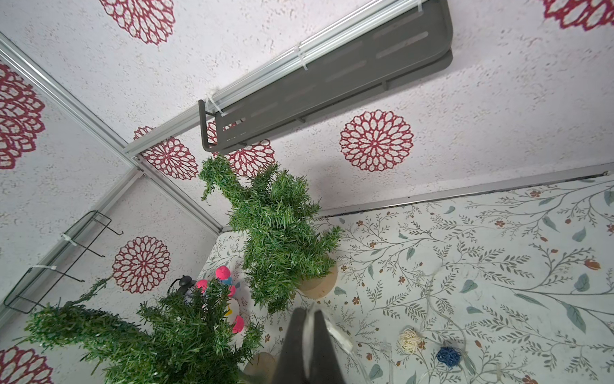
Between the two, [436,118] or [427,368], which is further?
[436,118]

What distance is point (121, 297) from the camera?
70.0 cm

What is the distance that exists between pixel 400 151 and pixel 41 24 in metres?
0.87

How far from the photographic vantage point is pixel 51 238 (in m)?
0.59

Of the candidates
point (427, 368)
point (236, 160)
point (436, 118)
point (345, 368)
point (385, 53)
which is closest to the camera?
point (385, 53)

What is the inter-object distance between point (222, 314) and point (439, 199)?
53.1 centimetres

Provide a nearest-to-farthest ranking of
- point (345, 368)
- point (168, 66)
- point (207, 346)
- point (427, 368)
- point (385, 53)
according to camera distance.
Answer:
point (207, 346) < point (385, 53) < point (427, 368) < point (345, 368) < point (168, 66)

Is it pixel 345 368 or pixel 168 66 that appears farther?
pixel 168 66

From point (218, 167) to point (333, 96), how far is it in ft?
0.71

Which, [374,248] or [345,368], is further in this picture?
[374,248]

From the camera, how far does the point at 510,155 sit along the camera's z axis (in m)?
0.49

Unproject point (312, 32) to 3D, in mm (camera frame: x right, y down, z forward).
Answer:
(10, -268, 415)

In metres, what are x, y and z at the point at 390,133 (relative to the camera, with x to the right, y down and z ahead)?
(0.192, -0.125, 0.528)

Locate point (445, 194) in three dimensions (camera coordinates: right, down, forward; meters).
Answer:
(0.342, 0.006, 0.563)

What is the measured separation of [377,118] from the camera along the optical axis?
510 millimetres

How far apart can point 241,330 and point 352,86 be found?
0.60 metres

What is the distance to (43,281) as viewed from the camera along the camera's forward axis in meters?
0.55

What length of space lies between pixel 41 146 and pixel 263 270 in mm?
683

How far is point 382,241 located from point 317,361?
53.9 centimetres

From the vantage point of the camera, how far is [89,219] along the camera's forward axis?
2.108 ft

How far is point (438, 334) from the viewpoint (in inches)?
15.87

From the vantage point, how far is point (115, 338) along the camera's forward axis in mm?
274

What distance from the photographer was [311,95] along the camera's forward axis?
1.367ft
